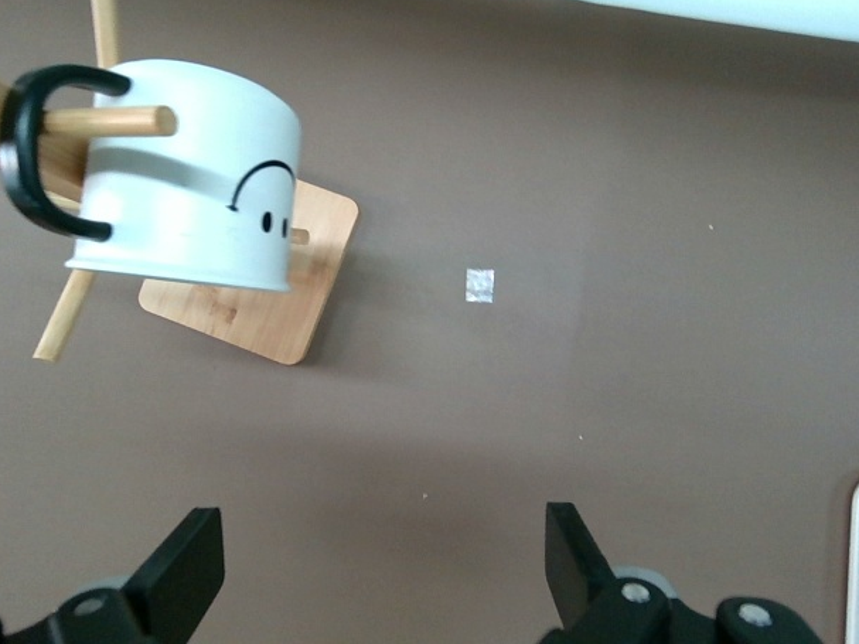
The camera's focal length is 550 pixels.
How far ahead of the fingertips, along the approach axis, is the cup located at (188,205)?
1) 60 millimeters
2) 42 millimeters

1

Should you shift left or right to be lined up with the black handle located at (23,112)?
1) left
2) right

1

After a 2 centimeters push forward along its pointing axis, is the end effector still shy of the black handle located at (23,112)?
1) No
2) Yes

2

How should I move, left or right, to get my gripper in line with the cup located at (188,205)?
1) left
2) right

1

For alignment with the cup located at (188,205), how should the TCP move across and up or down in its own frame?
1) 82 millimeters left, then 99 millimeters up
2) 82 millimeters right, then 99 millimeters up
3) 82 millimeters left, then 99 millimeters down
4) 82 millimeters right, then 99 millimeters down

1

